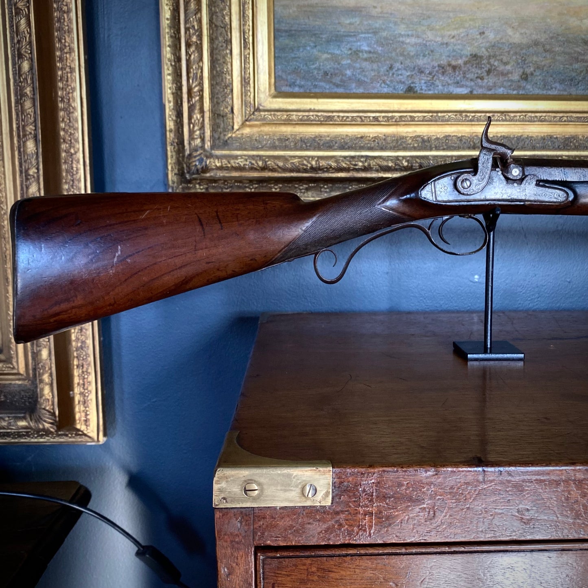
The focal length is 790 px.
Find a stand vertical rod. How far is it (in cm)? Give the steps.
Pixel: (490, 277)
Opposite edges: (486, 352), (494, 208)
Size in pixels = √((494 - 486)² + (352 - 208)²) = 144 px
Actual size ≈ 12.9 cm
Distance = focal length · actual size / size in pixels = 790 · 12.9 / 144 = 70.8 cm
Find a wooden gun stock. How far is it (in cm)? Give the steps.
Pixel: (160, 247)
Opposite edges: (13, 273), (404, 217)
Size in pixels = √((404 - 13)² + (273 - 217)²) = 395 px
Actual size ≈ 30.6 cm
Distance = focal length · actual size / size in pixels = 790 · 30.6 / 395 = 61.2 cm
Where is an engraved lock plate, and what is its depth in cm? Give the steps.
Pixel: (497, 190)
Opposite edges: (420, 189), (572, 194)
Size in pixels = √((572 - 420)² + (194 - 189)²) = 152 px
Actual size ≈ 12.6 cm
Distance = focal length · actual size / size in pixels = 790 · 12.6 / 152 = 65.5 cm
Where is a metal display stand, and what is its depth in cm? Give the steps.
Pixel: (487, 343)
Opposite edges: (487, 360), (492, 210)
Size in pixels = √((492 - 487)² + (360 - 210)²) = 150 px
Actual size ≈ 13.4 cm
Distance = focal length · actual size / size in pixels = 790 · 13.4 / 150 = 70.6 cm
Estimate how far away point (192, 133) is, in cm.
87.4
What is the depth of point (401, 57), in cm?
87.9
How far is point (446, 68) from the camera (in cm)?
88.3
